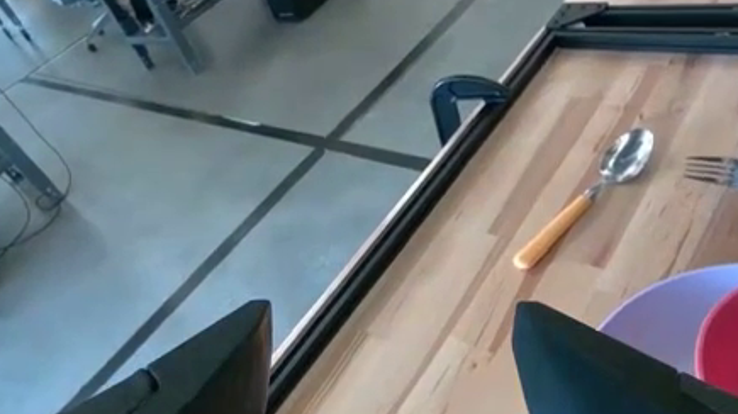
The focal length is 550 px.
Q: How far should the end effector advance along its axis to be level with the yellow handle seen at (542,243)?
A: That'd be 370 mm.
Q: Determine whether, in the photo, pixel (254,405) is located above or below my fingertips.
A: In the photo, pixel (254,405) is below the fingertips.
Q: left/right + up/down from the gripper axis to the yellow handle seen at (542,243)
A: It's 158 mm to the right and 123 mm down in the gripper's frame.
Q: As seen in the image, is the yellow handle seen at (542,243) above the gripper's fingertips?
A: Yes.
